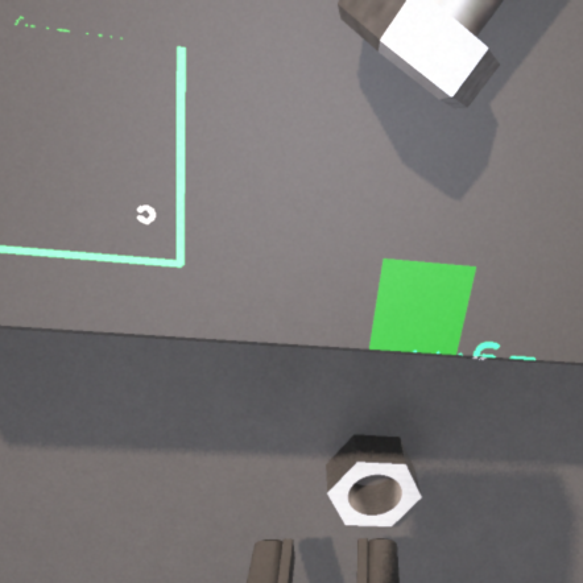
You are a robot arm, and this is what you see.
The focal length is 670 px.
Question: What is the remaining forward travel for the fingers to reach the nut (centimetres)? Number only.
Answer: 2.2

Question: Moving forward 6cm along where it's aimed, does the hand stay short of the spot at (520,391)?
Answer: No.

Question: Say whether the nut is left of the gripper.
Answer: No.

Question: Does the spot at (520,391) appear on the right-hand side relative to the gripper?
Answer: Yes.

